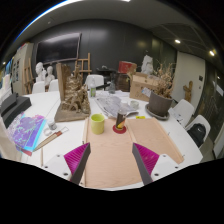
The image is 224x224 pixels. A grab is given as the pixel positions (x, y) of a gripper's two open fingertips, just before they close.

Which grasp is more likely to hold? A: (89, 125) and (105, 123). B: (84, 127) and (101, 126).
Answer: A

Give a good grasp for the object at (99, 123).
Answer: [[89, 124], [105, 124]]

